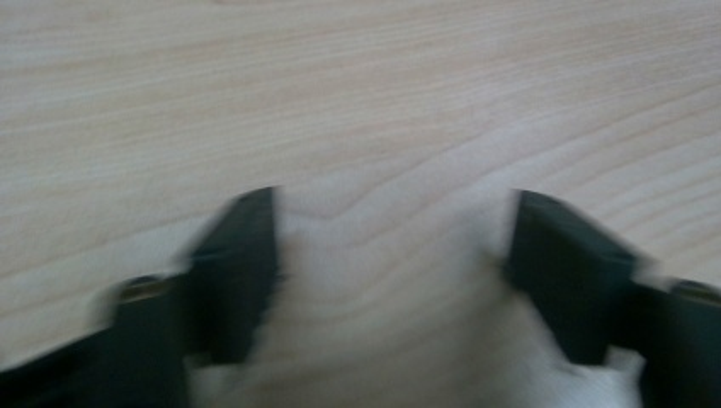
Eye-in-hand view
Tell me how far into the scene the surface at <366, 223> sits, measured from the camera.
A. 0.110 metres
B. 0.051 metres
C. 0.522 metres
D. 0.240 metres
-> A
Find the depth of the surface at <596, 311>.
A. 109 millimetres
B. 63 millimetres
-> B
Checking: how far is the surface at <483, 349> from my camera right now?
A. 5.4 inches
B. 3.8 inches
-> B
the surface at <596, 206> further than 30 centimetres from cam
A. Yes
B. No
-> B
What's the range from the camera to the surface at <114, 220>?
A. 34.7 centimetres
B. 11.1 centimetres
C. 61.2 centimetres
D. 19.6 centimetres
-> B
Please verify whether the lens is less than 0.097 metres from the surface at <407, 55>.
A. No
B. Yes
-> A
